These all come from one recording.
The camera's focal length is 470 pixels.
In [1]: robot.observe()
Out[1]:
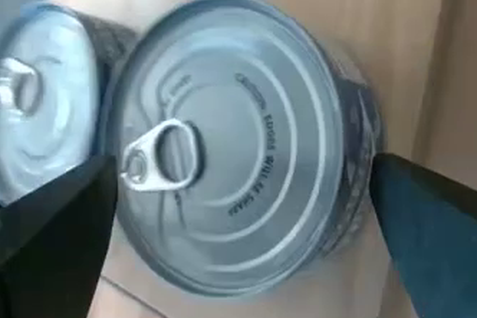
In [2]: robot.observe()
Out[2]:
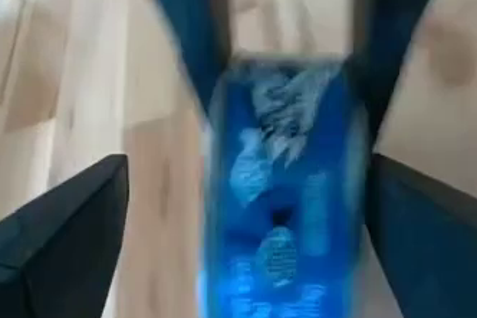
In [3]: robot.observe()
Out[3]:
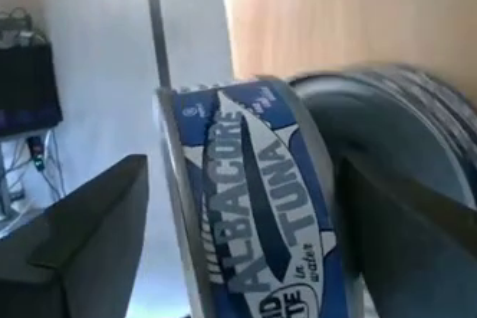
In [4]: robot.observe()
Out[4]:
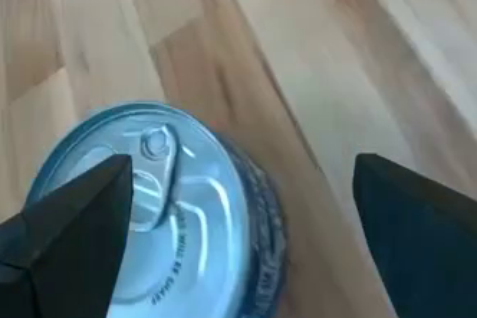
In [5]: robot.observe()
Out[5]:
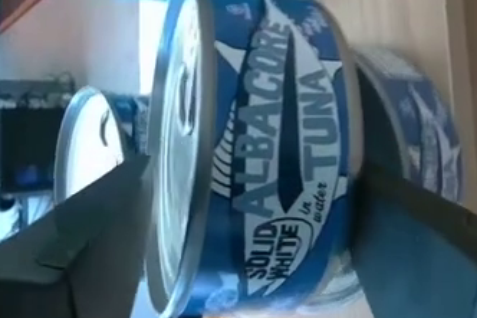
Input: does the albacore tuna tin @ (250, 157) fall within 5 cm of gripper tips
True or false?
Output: true
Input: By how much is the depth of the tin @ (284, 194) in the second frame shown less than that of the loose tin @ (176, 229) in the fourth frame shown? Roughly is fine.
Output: 3 cm
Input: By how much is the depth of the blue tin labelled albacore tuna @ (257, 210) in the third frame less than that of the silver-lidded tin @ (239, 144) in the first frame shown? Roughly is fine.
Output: 3 cm
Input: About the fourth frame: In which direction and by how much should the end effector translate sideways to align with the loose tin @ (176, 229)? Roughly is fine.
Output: left by 2 cm
